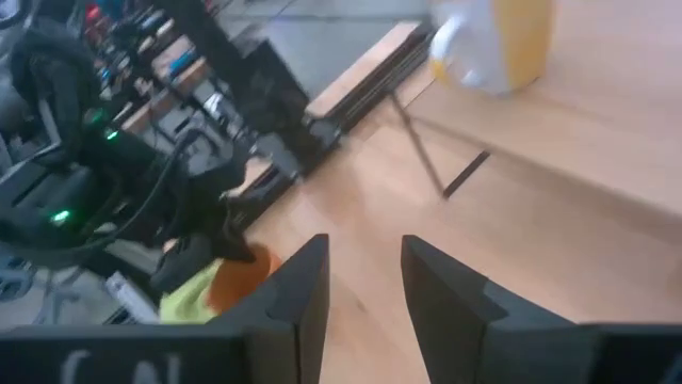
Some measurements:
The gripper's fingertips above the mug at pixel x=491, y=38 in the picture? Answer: No.
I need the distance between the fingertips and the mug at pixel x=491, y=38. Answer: Something like 222 mm.
